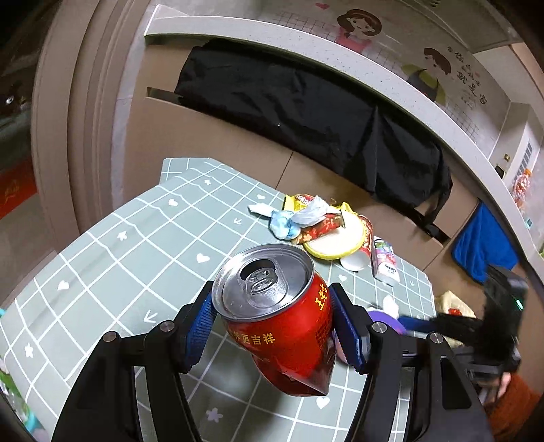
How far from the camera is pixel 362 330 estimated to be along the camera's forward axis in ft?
0.237

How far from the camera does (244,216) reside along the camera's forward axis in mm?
334

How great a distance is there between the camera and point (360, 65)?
259 mm

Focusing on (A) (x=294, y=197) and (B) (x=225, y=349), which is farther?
(A) (x=294, y=197)

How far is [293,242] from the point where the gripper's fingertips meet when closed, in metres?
0.200

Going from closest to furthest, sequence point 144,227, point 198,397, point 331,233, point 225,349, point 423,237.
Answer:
point 198,397 < point 225,349 < point 144,227 < point 331,233 < point 423,237

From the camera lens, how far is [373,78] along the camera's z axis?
10.43 inches

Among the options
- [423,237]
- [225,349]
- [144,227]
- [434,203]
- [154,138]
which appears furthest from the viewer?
[154,138]

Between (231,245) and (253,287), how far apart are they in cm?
18.7

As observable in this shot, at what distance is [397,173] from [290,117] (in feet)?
0.783

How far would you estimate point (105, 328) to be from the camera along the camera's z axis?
125 millimetres

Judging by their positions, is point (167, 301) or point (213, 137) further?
point (213, 137)

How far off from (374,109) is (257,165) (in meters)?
0.269

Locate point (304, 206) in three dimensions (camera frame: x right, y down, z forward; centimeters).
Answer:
(5.8, -4.3, 37.7)

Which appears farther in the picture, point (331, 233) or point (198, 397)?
point (331, 233)

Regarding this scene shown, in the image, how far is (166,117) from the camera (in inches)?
16.85

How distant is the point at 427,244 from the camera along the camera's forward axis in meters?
0.408

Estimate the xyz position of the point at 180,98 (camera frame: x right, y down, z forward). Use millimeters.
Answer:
(-226, -323, 402)

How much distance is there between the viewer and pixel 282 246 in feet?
0.363

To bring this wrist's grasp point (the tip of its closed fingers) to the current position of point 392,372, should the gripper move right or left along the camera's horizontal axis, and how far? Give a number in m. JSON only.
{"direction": "right", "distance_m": 0.039}

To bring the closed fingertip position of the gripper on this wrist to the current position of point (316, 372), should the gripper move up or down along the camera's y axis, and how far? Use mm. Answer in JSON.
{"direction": "down", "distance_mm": 42}

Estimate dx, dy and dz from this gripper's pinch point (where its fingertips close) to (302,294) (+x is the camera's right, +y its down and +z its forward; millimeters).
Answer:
(12, -9, -49)

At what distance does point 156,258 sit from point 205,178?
209 mm

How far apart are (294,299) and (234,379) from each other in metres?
0.129

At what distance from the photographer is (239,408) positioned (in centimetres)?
12.5

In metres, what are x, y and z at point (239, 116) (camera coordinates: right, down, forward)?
(-0.069, -0.233, 0.384)

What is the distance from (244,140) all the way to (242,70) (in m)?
0.157
